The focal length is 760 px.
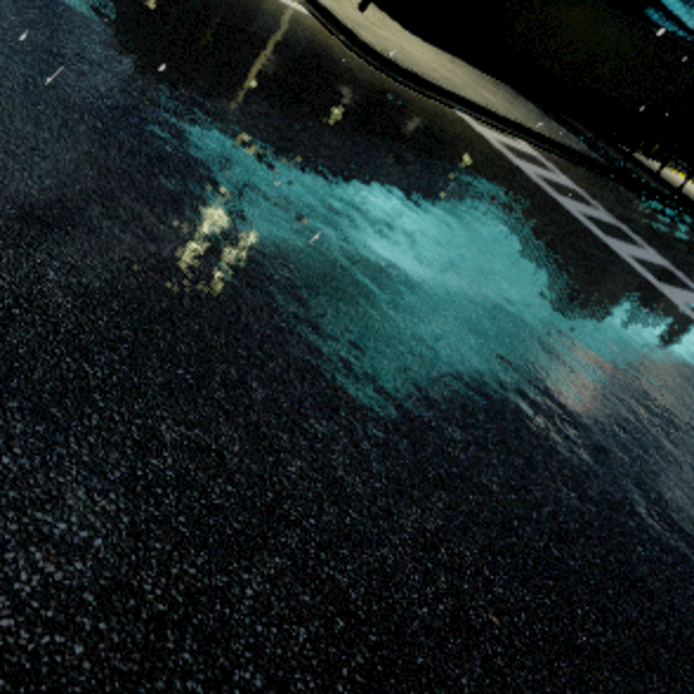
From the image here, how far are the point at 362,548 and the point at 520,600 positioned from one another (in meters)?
1.08

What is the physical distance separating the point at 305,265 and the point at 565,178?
1341cm

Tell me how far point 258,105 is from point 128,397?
605 cm

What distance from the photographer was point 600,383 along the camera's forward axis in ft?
27.0

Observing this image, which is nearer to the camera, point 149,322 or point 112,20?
point 149,322

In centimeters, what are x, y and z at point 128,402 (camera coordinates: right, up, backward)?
(-113, -27, -391)

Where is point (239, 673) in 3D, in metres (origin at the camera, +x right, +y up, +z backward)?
(-0.44, -1.26, -3.20)

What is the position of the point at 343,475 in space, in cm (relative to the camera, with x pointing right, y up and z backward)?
(-3, -71, -452)

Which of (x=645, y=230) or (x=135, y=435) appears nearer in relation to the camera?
(x=135, y=435)

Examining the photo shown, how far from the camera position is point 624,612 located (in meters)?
5.18

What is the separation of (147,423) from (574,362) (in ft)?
18.3

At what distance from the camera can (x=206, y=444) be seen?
403 centimetres

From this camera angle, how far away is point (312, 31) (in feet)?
49.2

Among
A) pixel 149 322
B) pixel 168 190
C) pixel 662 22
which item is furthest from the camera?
pixel 662 22

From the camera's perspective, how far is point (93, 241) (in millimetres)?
4779

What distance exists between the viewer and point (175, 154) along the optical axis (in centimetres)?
653

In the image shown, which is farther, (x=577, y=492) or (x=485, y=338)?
(x=485, y=338)

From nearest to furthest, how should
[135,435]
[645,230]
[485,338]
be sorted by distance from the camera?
[135,435] → [485,338] → [645,230]

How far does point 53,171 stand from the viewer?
5.13 meters

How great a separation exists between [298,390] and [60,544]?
80.3 inches

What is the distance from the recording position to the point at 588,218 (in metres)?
15.5

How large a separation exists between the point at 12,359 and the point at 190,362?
3.52 ft

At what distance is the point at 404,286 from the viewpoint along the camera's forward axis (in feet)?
23.6
